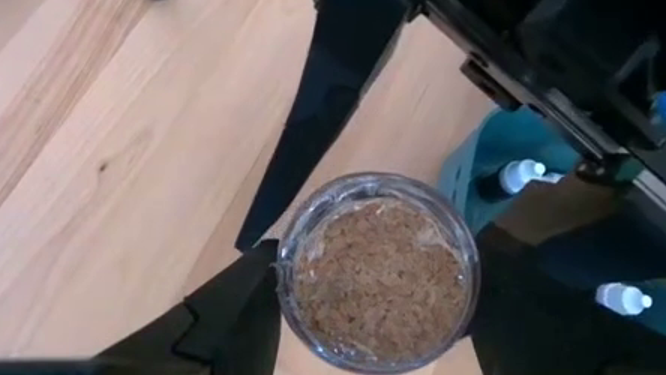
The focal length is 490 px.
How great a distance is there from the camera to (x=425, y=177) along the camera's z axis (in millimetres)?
287

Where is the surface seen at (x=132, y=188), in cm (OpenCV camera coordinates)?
(-10.3, 0.0, 25.0)

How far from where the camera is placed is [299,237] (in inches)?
3.55

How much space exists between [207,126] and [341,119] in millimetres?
165

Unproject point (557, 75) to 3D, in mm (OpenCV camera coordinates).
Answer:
(51, -26, 111)

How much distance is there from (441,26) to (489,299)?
0.242 feet

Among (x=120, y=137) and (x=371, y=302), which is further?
(x=120, y=137)

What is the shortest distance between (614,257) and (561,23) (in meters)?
0.06

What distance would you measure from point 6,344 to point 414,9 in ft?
0.76

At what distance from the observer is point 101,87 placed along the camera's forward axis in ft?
0.84

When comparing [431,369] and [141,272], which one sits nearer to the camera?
[141,272]

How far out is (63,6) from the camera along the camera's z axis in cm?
26.0

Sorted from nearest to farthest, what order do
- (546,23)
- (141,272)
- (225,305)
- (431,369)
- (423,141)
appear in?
(225,305) < (546,23) < (141,272) < (431,369) < (423,141)

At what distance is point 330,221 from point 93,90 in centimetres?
21.6

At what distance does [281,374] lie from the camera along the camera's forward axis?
0.25 meters

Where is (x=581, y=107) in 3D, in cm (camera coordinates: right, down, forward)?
(5.9, -1.9, 11.6)

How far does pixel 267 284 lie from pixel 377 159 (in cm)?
20.3

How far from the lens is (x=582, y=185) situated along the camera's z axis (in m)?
0.13

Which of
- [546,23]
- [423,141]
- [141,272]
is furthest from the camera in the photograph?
[423,141]

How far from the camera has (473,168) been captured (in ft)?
0.95

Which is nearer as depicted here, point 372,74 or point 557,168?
point 372,74

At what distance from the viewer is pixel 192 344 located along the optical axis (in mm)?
62

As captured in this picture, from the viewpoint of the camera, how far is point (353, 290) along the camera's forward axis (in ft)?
0.28
